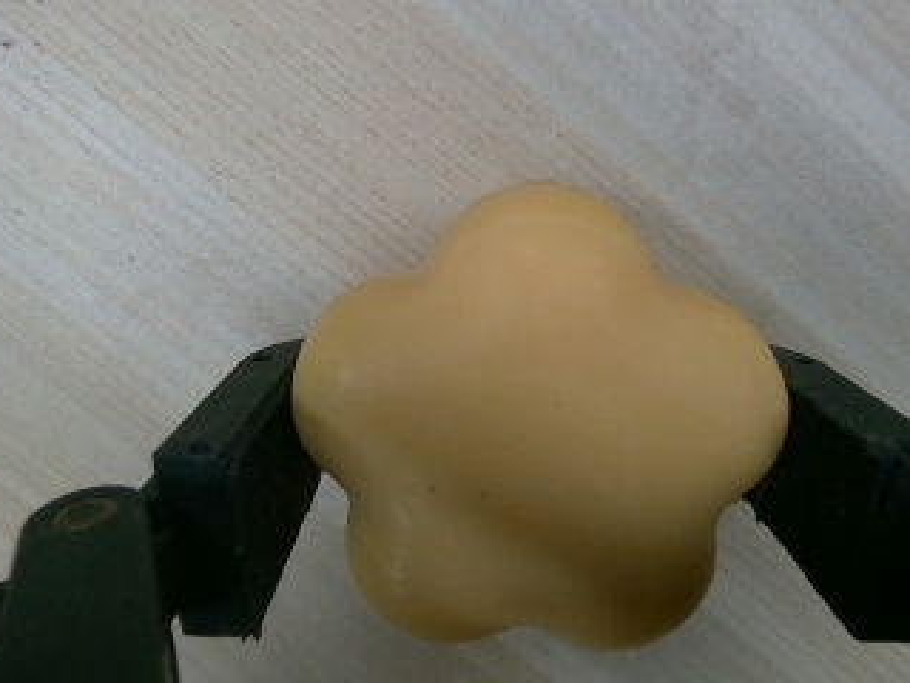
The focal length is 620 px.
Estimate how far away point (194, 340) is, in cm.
11.0
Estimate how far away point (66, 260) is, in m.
0.108
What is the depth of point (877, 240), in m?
0.103
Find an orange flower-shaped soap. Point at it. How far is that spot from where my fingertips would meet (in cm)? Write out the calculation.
Where the fingertips would meet: pixel (517, 377), depth ≈ 11.2 cm
Orange flower-shaped soap: pixel (541, 396), depth ≈ 6.8 cm
Ahead = object depth - fingertip depth = 6.8 - 11.2 = -4.4 cm
Right of the fingertips ≈ -0.1 cm
Down from the fingertips ≈ 0.0 cm
Total distance = √(ahead² + right² + down²) = √((-4.4)² + (-0.1)² + 0.0²) = 4.4 cm
